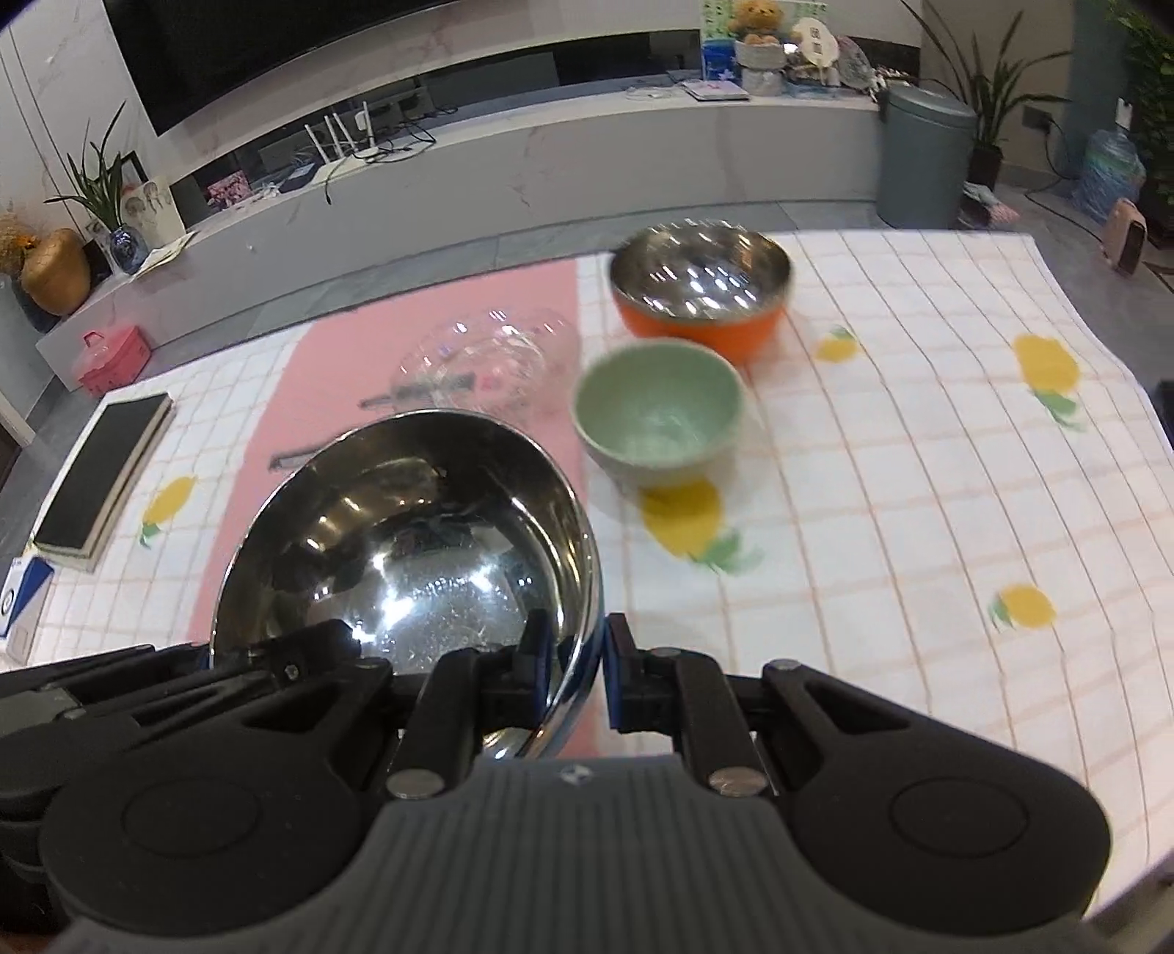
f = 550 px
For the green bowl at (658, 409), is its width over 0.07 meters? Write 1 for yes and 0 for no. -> 1
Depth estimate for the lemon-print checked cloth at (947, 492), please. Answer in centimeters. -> 29.3 centimeters.
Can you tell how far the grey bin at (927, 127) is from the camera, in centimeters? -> 92.2 centimeters.
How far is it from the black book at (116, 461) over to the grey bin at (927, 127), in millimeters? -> 1683 millimeters.
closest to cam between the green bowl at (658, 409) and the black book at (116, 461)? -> The green bowl.
